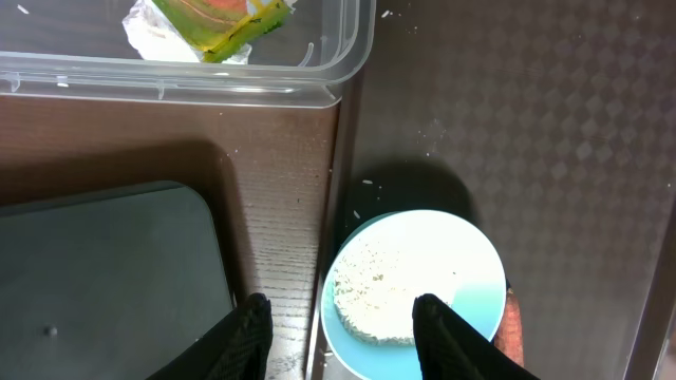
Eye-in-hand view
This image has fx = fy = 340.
lens-to-pixel (48, 127) distance:
8.5 inches
pixel (413, 42) camera distance:
9.2 inches
how much farther pixel (415, 67) is than pixel (298, 78):
4.0 inches
